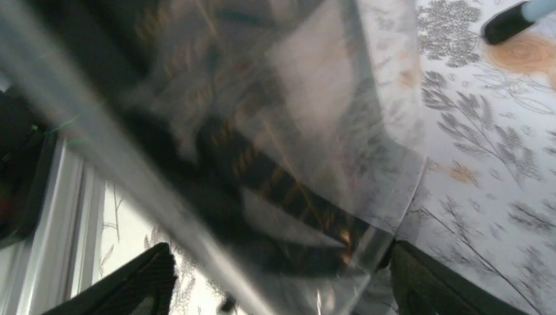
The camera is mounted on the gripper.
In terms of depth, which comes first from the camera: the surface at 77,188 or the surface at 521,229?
surface at 521,229
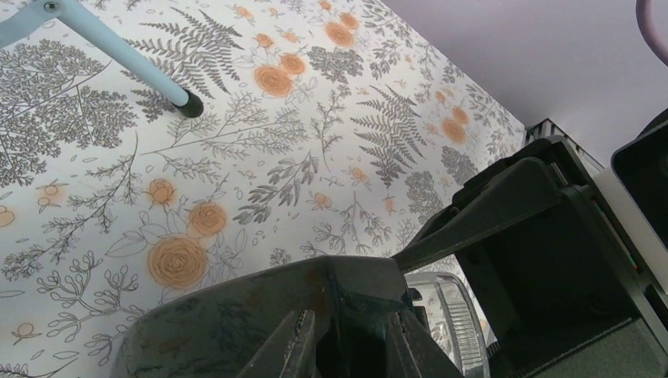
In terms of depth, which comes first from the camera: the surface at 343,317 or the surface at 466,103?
surface at 343,317
